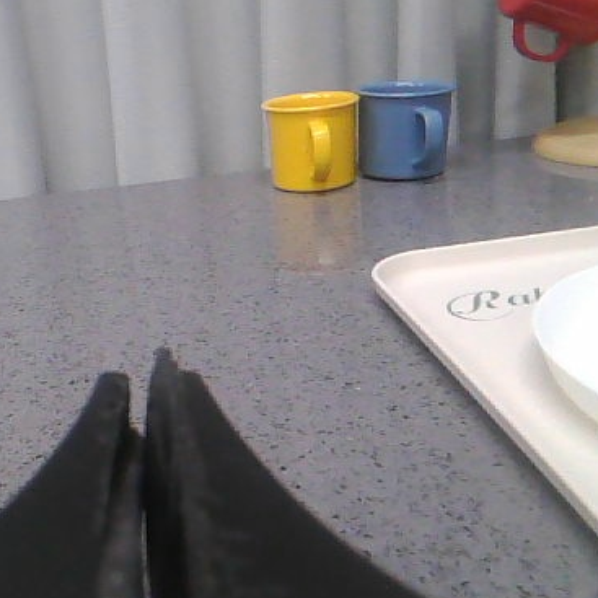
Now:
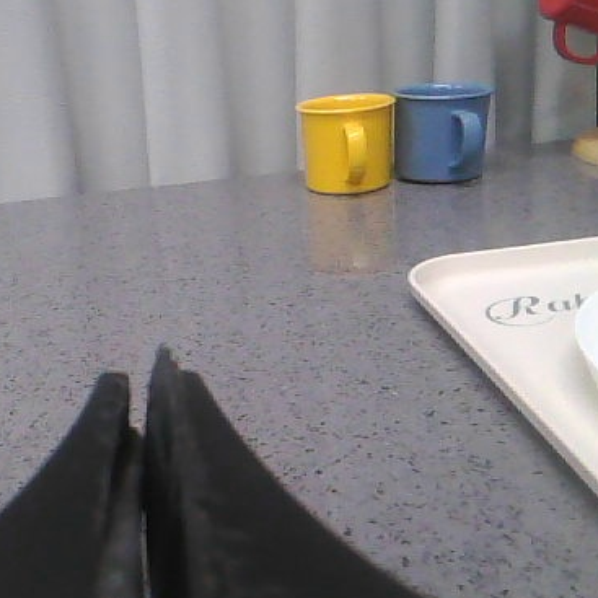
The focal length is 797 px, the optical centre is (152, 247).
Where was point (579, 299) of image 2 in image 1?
[538, 292]
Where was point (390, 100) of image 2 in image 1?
[354, 97]
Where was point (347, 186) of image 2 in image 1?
[313, 184]
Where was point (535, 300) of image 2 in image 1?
[495, 295]
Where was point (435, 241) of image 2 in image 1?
[399, 238]
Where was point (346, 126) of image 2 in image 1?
[311, 124]
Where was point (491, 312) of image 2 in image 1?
[452, 306]
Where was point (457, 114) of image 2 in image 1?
[419, 112]
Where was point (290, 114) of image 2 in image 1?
[256, 113]
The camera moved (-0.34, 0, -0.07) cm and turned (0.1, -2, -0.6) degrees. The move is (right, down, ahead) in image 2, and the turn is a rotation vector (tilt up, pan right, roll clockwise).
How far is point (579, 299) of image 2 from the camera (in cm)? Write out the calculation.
Same point in image 1: (538, 292)
Lens distortion: small
With the camera's turn undone = (538, 292) rotated by (-0.1, 2, 0.6) degrees = (572, 298)
Shift in x = 572 − 579 = -7 px, too small to triangulate
Estimated depth ≈ 39.1 cm
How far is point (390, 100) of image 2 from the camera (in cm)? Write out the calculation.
Same point in image 1: (354, 97)
Lens distortion: small
With the camera's turn undone = (354, 97) rotated by (-0.1, 2, 0.6) degrees = (385, 99)
Shift in x = 385 − 390 = -5 px, too small to triangulate
Estimated depth ≈ 63.7 cm
